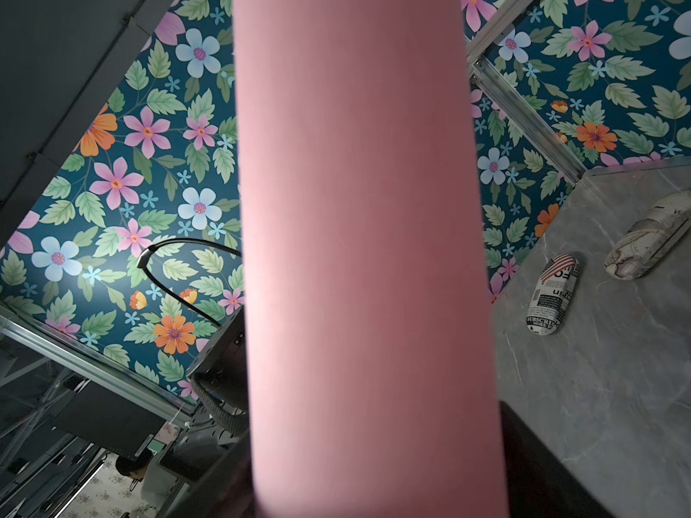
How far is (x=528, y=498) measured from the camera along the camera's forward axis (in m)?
0.064

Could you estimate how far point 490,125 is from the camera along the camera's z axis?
0.691m

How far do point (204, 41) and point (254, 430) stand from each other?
0.785 m

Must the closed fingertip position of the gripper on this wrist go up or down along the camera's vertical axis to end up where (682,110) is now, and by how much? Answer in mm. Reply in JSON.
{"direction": "up", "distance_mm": 280}

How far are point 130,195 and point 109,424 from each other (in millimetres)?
554

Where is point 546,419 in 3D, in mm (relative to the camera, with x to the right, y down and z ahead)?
(320, 238, 430)

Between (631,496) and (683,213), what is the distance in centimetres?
37.4

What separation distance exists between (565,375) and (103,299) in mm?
940

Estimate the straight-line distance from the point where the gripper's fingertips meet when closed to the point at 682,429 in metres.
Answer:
0.439

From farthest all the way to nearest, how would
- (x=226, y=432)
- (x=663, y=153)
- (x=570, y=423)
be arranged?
(x=663, y=153), (x=570, y=423), (x=226, y=432)

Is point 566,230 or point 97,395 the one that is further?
point 97,395

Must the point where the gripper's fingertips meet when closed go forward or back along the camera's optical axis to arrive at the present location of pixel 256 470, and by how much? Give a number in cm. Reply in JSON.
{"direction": "back", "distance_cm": 2.7}

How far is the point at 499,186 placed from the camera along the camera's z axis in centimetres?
71.8

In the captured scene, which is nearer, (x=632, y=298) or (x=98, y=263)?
(x=632, y=298)

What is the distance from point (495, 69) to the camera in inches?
25.20

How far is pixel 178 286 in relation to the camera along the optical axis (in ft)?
2.355

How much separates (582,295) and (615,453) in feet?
0.810

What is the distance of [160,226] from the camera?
69.8cm

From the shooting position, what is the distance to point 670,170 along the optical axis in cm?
45.9

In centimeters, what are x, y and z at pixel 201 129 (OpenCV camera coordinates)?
(-30.9, -26.4, 66.8)

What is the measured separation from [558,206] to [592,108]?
0.264 meters

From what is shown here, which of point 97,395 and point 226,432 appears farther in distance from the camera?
point 97,395

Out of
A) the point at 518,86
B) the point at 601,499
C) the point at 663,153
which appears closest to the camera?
the point at 601,499

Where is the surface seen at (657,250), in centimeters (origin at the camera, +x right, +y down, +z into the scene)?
(47.9, -1.2, 38.9)

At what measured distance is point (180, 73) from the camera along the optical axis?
25.58 inches

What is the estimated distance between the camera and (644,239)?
15.74 inches

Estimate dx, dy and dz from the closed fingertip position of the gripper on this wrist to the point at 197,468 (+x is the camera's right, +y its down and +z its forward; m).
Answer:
(-0.201, 0.204, 0.312)
